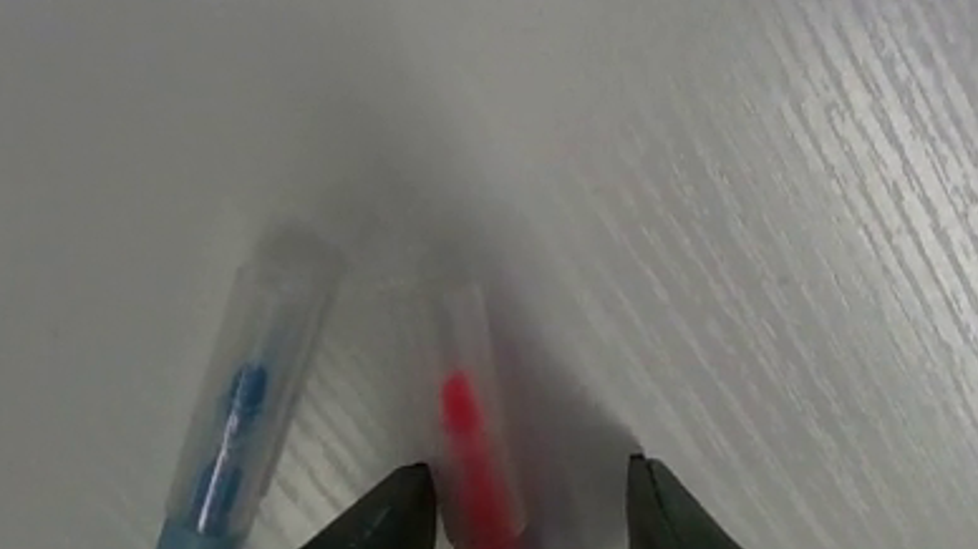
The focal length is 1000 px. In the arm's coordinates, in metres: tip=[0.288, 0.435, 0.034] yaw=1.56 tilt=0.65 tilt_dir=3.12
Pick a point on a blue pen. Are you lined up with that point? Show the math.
Blue pen: pixel (283, 293)
Where the gripper would land if lowered vertically: (530, 476)
Offset right in the image ≈ -0.035 m
Offset up in the image ≈ 0.029 m
Image right, in the arm's axes = (cos(yaw), sin(yaw)) = (cos(1.56), sin(1.56)) = (0.011, 1.000)
Image up, in the arm's axes = (-sin(yaw), cos(yaw)) = (-1.000, 0.011)
Move = offset right · image right + offset up · image up = -0.035 · (0.011, 1.000) + 0.029 · (-1.000, 0.011) = (-0.029, -0.035) m
Target = tip + move = (0.288, 0.435) + (-0.029, -0.035) = (0.259, 0.400) m
Length of the move = √((-0.029)² + (-0.035)²) = 0.045 m
Lined up (within 0.02 m)? 0.045 ≥ 0.02, so no
